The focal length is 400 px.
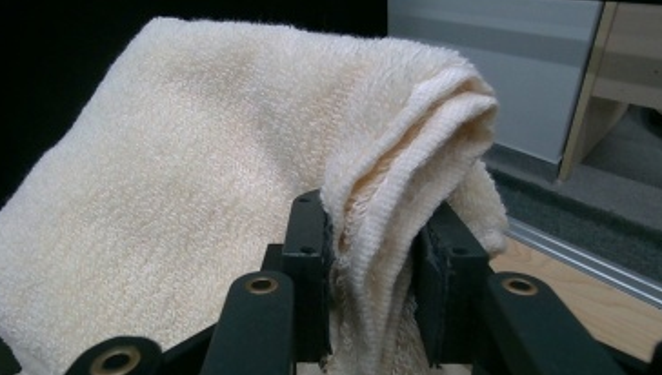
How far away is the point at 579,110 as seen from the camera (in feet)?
3.999

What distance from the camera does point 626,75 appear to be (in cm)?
109.7

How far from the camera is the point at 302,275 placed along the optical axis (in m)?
0.074

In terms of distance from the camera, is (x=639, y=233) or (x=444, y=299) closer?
(x=444, y=299)

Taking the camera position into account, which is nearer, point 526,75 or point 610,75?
point 610,75

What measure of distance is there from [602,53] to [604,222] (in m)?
0.502

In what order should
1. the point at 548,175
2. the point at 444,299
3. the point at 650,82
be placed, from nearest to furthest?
the point at 444,299, the point at 650,82, the point at 548,175

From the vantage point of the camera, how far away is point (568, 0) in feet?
3.555

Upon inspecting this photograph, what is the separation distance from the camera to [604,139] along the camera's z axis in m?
1.528

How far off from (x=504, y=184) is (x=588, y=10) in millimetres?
584

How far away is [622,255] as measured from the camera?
1111mm

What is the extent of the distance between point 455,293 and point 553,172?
1503 mm

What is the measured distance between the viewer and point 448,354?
7.7 cm

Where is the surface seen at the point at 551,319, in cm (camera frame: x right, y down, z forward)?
(3.4, 2.0, 6.0)

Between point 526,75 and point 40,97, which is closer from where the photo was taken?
point 40,97

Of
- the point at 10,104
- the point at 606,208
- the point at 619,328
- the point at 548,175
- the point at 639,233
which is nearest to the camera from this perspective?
the point at 619,328

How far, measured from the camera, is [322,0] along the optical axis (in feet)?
3.928

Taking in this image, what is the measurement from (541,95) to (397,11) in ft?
1.901

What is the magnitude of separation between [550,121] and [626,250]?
0.452 metres

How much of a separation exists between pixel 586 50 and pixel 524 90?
20.9 centimetres

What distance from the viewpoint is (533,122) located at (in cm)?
132.8

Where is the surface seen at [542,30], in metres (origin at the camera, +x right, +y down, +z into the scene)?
(0.623, -0.462, 1.164)

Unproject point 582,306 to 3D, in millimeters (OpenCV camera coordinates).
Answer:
(233, 110, 360)
